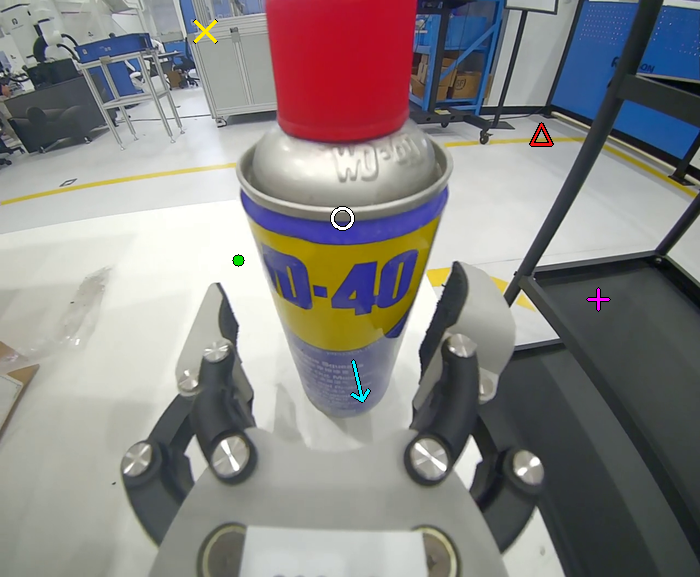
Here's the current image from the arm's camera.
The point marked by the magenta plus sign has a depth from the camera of 490 millimeters.
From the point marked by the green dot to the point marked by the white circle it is 246 millimeters.
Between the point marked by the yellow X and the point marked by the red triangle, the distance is 3517 millimeters.
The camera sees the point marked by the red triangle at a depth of 2285 millimeters.
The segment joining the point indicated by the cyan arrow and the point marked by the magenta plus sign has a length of 617 millimeters.
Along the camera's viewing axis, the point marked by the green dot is 283 millimeters out.
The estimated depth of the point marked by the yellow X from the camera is 2514 millimeters.
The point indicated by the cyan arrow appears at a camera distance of 149 millimeters.
